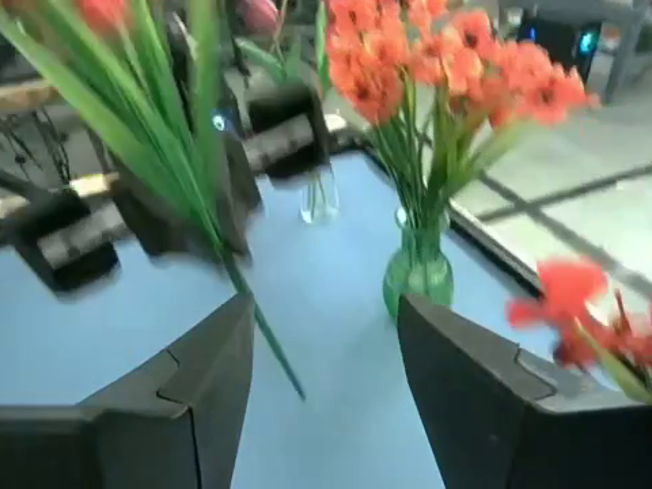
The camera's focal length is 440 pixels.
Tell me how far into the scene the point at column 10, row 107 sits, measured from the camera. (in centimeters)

148.8

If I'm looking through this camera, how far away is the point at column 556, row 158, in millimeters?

2456

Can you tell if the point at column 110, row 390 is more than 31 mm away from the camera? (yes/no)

yes

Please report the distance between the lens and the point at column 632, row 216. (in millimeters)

2005

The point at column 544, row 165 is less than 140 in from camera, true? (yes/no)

yes

